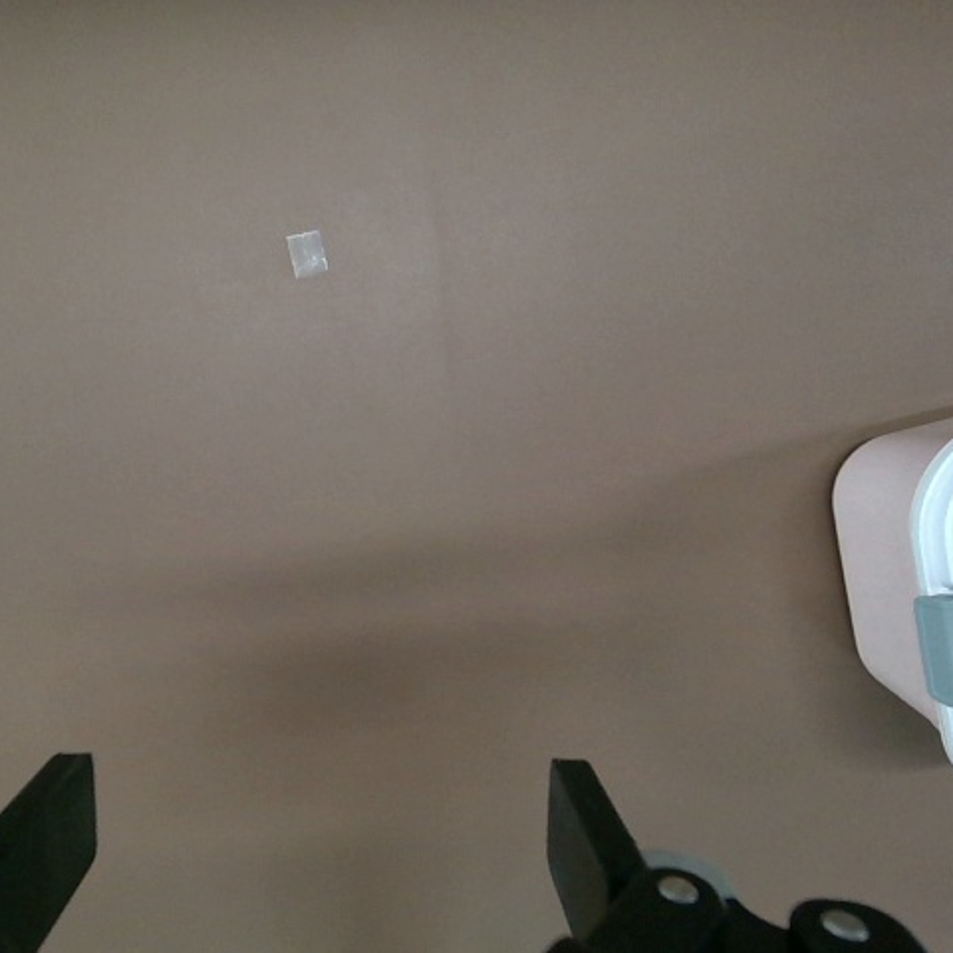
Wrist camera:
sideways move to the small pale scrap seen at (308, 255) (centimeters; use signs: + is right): -3.6
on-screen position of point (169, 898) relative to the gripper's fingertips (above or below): below
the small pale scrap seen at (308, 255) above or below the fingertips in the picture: above
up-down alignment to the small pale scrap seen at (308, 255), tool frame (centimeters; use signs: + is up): +19.1
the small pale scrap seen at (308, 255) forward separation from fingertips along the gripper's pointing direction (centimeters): 39.9
